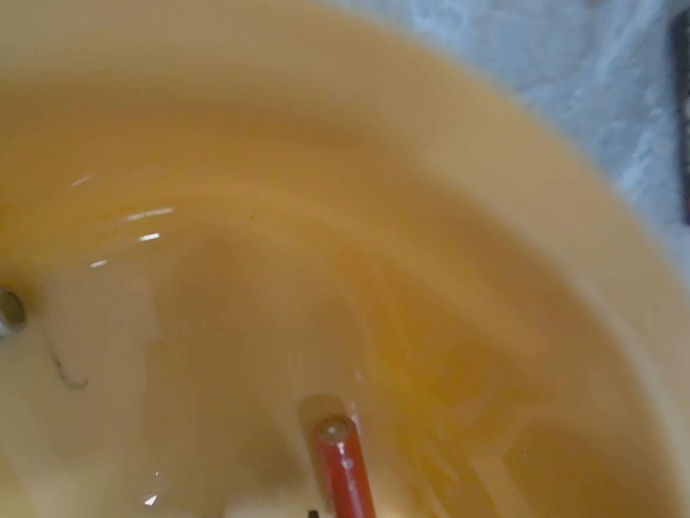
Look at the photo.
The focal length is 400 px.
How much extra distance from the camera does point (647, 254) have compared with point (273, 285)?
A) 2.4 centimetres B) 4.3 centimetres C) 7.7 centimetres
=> A
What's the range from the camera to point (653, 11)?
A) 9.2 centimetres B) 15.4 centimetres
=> A
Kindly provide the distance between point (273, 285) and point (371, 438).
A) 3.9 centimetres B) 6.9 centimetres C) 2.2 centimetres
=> A
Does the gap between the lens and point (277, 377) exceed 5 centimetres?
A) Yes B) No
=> A
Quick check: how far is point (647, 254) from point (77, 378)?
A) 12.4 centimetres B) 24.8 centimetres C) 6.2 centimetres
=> A
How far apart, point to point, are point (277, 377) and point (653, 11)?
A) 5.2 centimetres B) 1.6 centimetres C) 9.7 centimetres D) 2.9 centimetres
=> C
